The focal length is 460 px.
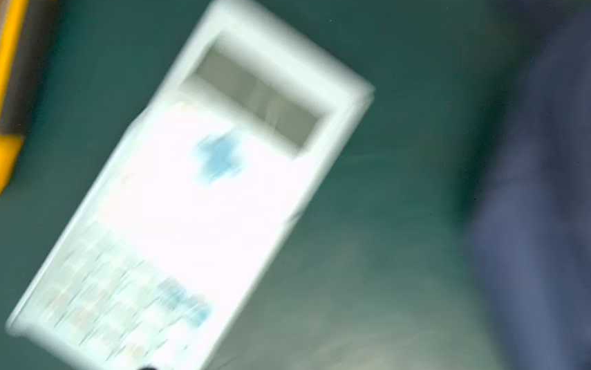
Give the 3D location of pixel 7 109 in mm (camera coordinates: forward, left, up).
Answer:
(218, 115, 31)

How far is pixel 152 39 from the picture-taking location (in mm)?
225

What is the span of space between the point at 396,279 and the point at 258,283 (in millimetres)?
63

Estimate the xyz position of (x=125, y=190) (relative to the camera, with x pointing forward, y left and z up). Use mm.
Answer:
(219, 69, -1)

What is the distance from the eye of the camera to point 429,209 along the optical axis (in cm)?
21.1

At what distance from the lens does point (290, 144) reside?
20.9cm

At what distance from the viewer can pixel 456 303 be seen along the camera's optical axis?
212mm

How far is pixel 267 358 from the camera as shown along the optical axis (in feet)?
0.74

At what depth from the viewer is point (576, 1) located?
0.19m

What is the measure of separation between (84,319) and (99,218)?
0.04 meters

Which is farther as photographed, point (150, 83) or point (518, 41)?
point (150, 83)

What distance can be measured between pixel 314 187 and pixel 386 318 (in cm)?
6.6

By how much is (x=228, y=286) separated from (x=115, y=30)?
0.391 feet

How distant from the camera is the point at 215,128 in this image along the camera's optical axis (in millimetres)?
213

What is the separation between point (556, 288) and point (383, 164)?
89 mm

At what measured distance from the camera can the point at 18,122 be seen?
0.22m

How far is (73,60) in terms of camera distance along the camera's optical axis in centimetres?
23.0

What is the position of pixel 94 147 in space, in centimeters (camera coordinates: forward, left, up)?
(23.1, 8.7, 1.7)

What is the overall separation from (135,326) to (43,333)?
4.0cm
